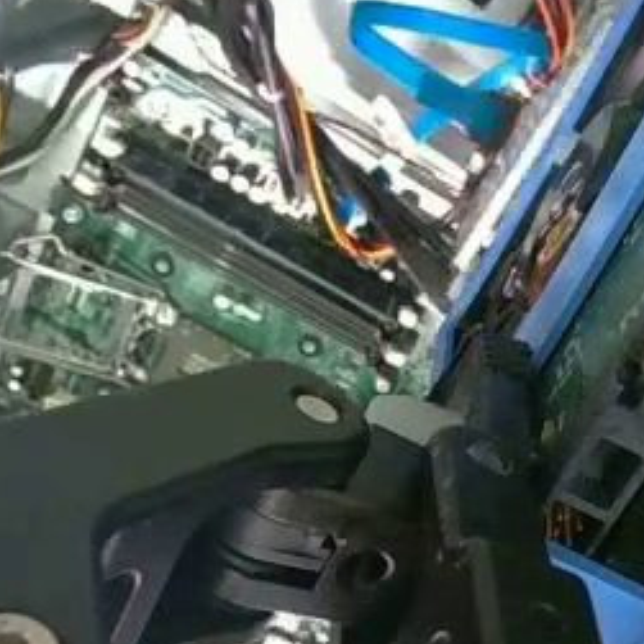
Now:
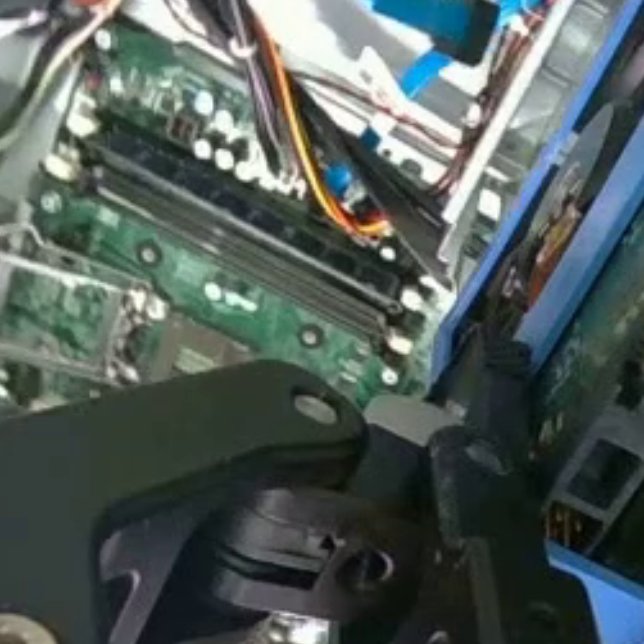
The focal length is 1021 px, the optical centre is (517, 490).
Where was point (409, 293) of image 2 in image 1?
[405, 312]
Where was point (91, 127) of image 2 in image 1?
[117, 149]
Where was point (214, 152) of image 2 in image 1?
[230, 177]
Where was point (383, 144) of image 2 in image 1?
[392, 182]
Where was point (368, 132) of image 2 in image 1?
[378, 169]
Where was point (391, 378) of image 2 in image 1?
[384, 387]
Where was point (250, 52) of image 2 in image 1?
[277, 97]
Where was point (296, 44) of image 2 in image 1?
[317, 88]
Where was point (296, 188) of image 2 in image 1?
[306, 214]
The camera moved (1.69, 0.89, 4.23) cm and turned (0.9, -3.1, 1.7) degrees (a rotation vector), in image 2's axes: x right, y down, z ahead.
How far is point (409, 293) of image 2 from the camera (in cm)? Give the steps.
In image 1: (405, 312)
Lens distortion: small
Without the rotation = (405, 312) rotated by (-0.9, 3.1, -1.7) degrees = (456, 332)
Disparity in x = 456 - 409 = 47 px
Pixels from centre = 456 - 517 = -61 px
Depth = (focal length · move right - pixels from centre · move ahead) / disparity = (1021 · 1.69 - (-61) · 4.23) / 47 = (1725.49 - (-258.03)) / 47 = 1983.52 / 47 = 42.2 cm
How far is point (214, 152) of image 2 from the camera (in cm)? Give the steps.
In image 1: (230, 177)
Lens distortion: small
Without the rotation = (230, 177) rotated by (-0.9, 3.1, -1.7) degrees = (281, 206)
Disparity in x = 281 - 214 = 67 px
Pixels from centre = 281 - 517 = -236 px
Depth = (focal length · move right - pixels from centre · move ahead) / disparity = (1021 · 1.69 - (-236) · 4.23) / 67 = (1725.49 - (-998.28)) / 67 = 2723.77 / 67 = 40.7 cm
